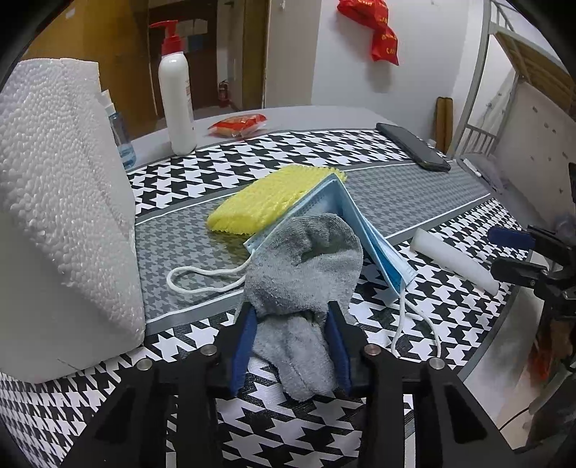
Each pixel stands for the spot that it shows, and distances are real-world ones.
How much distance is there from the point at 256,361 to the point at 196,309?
51mm

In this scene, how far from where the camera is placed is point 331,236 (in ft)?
0.425

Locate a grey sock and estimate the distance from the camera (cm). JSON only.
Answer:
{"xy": [306, 274], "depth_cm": 12.2}

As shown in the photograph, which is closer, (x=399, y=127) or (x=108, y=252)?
(x=108, y=252)

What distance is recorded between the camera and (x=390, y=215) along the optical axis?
20.0cm

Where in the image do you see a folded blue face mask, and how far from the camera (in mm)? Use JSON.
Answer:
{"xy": [364, 230], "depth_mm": 136}

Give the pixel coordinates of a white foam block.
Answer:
(65, 202)

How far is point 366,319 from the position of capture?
0.437ft

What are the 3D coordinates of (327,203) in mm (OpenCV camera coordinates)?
(26, -32, 147)

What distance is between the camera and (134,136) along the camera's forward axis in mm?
1490

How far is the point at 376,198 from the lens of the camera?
0.215 metres

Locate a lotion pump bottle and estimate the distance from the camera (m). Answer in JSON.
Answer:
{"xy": [176, 97], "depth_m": 0.195}

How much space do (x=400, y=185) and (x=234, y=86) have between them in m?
3.158

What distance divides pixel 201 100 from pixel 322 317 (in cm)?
391.3

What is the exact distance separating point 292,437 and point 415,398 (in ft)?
0.222

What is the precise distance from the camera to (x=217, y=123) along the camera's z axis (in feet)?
0.953

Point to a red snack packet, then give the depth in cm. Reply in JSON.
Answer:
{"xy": [239, 124], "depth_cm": 27.8}

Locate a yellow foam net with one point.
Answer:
(274,196)

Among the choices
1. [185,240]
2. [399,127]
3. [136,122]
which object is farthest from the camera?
[136,122]

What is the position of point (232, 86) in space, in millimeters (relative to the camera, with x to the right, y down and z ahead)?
(-831, -2371, 2491)

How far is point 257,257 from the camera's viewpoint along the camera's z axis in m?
0.119

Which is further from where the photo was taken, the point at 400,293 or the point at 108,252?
the point at 400,293

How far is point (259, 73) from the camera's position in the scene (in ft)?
6.444
